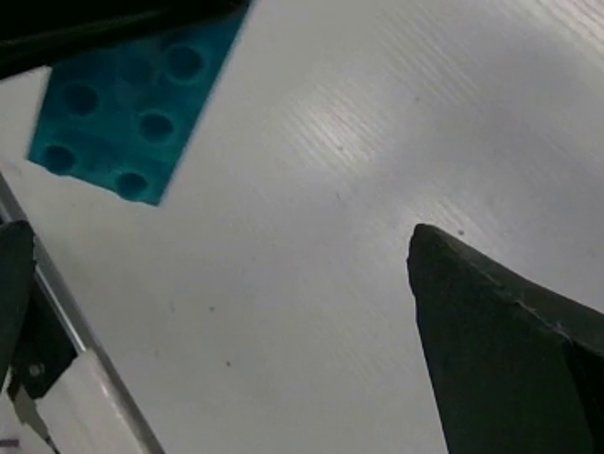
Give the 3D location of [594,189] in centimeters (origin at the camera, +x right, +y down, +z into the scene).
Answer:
(14.2, -1.9, 33.1)

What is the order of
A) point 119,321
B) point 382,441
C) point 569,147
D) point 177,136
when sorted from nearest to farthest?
1. point 177,136
2. point 569,147
3. point 382,441
4. point 119,321

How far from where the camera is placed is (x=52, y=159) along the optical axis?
5.13 inches

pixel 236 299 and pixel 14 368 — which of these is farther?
pixel 14 368

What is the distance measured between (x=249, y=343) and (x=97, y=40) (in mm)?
362

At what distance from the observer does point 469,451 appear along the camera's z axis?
0.12 m

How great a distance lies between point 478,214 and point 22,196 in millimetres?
409

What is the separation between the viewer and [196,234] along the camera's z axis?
469mm

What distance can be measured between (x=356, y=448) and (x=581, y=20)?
0.887 feet

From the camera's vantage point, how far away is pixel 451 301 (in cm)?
12.4

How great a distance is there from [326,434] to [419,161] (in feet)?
0.59

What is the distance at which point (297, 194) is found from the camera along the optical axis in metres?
0.42

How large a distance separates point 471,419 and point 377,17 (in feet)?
1.02

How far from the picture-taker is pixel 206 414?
47.4 cm

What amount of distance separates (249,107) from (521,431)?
1.192 feet

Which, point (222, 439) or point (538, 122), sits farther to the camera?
point (222, 439)

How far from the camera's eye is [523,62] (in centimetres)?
34.3

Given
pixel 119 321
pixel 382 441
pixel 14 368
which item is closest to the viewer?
pixel 382 441

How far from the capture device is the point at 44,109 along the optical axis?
0.404 ft

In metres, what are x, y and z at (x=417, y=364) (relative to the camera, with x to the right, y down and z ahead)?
(0.064, 0.077, 0.387)

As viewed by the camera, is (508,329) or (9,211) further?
(9,211)

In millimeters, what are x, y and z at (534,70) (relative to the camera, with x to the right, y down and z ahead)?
(119, -80, 341)

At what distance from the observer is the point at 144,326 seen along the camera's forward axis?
0.50 m
